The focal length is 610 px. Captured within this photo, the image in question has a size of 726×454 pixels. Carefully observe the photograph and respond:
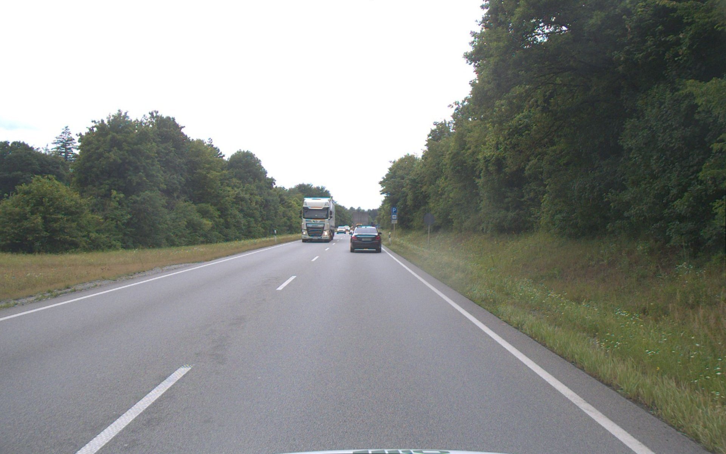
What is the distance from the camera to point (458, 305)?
11.9 meters

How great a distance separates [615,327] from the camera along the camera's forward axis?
8.12 m

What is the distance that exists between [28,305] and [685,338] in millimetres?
11058

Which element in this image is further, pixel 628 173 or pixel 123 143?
pixel 123 143

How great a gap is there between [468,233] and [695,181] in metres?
27.2

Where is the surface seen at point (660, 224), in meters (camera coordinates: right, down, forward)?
(6.85, 0.03, 14.36)

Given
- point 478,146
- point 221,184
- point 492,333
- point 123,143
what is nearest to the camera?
point 492,333

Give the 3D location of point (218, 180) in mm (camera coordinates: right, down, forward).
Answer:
(-17473, -4770, 71059)

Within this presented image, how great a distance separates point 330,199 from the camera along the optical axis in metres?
60.3

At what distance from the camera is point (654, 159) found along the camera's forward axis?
528 inches

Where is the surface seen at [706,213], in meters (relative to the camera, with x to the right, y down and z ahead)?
(6.77, -0.19, 12.24)

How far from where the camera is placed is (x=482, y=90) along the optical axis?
18.1 meters

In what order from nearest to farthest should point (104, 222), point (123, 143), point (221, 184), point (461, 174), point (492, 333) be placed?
point (492, 333) < point (461, 174) < point (104, 222) < point (123, 143) < point (221, 184)

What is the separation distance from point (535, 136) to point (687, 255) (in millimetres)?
8602

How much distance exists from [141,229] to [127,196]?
307 cm

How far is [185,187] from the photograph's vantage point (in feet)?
222

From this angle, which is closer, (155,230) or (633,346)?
(633,346)

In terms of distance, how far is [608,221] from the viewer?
18548mm

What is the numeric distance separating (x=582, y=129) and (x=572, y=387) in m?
16.2

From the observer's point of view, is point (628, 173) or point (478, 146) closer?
point (628, 173)

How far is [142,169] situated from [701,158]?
4641 centimetres

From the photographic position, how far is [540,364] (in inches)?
266

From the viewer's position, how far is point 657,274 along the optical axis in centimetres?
1383
